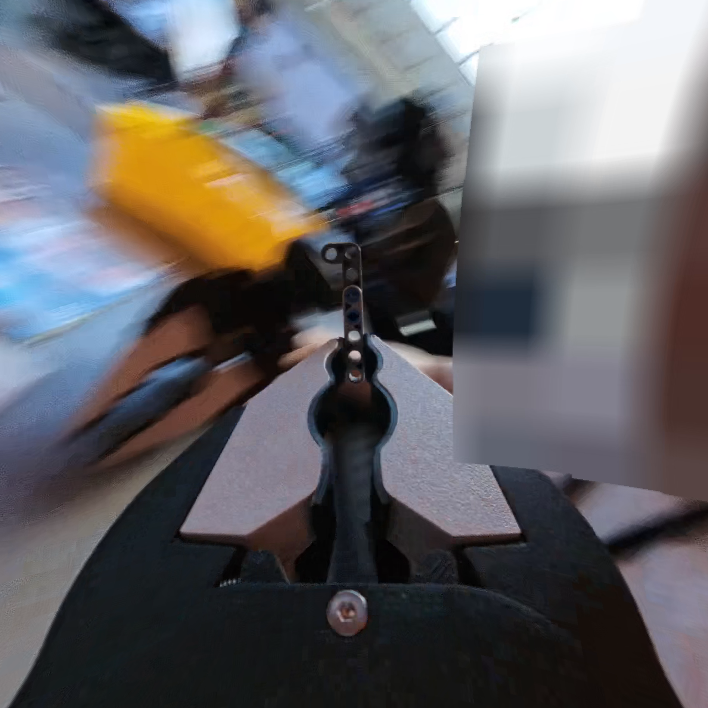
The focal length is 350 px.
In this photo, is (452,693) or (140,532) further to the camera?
(140,532)

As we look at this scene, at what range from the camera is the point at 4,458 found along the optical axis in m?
0.186

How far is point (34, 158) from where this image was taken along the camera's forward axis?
1.403 ft

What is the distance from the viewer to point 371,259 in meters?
1.016

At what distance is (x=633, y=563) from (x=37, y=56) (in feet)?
3.988

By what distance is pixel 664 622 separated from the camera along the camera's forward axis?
18.7 cm

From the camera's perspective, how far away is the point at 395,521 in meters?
0.068

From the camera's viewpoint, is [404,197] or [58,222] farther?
[404,197]

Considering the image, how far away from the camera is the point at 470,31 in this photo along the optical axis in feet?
12.042

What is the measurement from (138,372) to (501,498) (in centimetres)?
21.8

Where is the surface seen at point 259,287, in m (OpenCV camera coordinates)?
(-0.071, -0.049, 0.260)

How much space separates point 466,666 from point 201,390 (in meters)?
0.223

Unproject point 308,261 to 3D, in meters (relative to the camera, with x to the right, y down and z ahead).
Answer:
(-0.024, -0.048, 0.185)

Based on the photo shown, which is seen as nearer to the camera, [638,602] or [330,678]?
[330,678]

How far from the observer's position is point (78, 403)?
23.4 cm

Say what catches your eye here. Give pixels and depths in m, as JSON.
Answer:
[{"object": "thin perforated L-beam", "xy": [352, 302], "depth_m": 0.143}]

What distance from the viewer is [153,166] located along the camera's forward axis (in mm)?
471

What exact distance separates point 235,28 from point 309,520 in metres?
4.742
